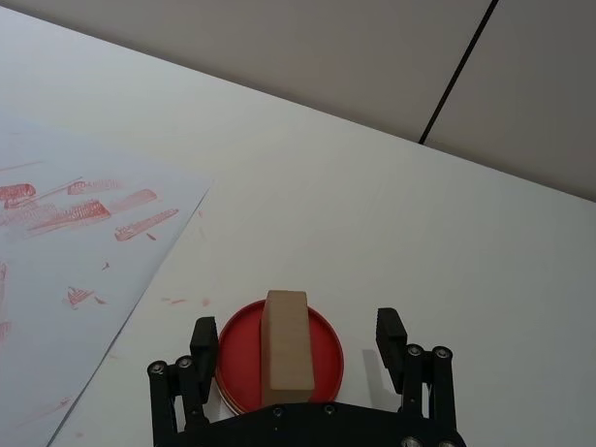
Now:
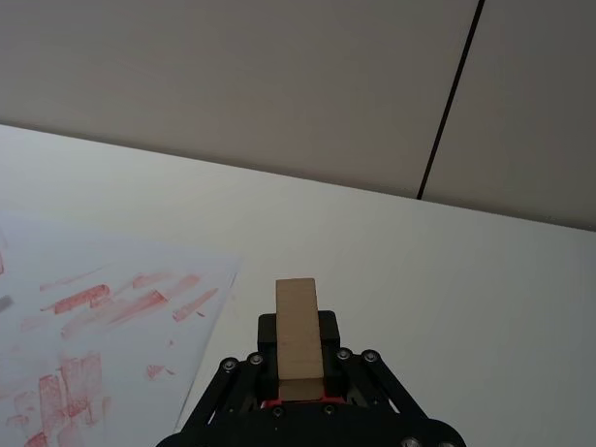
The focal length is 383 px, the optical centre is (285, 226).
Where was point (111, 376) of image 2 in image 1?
[18, 296]
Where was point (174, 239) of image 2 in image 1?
[131, 146]
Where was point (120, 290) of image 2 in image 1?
[50, 194]
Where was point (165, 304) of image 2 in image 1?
[106, 219]
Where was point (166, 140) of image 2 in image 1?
[137, 36]
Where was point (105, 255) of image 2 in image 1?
[36, 150]
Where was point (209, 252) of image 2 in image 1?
[173, 167]
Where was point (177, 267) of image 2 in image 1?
[130, 177]
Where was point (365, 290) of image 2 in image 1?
[358, 237]
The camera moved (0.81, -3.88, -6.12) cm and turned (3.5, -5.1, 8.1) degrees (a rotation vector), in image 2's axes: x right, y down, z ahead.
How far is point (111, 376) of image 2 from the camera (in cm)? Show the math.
In image 1: (18, 296)
Lens distortion: small
Without the rotation = (18, 296) rotated by (-3.5, 5.1, -8.1) degrees = (75, 349)
Shift in x = 75 - 111 = -36 px
Pixels from centre = 75 - 285 = -210 px
Depth = (focal length * move right - pixels from centre * move ahead) / shift = (383 * 0.81 - (-210) * (-6.12)) / (-36) = (310.23 - 1285.2) / (-36) = -974.97 / (-36) = 27.1 cm
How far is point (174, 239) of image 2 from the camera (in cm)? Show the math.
In image 1: (131, 146)
Lens distortion: small
Without the rotation = (131, 146) rotated by (-3.5, 5.1, -8.1) degrees = (163, 191)
Shift in y = 191 - 239 = -48 px
Pixels from centre = 191 - 226 = -35 px
Depth = (focal length * move down - pixels from centre * move ahead) / shift = (383 * (-3.88) - (-35) * (-6.12)) / (-48) = (-1486.04 - 214.2) / (-48) = -1700.24 / (-48) = 35.4 cm
